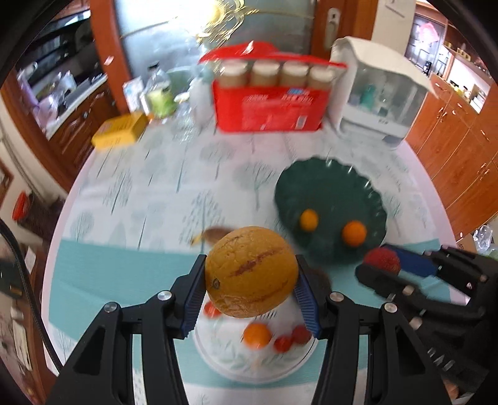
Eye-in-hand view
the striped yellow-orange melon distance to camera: 8.5 cm
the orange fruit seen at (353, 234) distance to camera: 29.5 cm
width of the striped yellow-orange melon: 5.0 cm
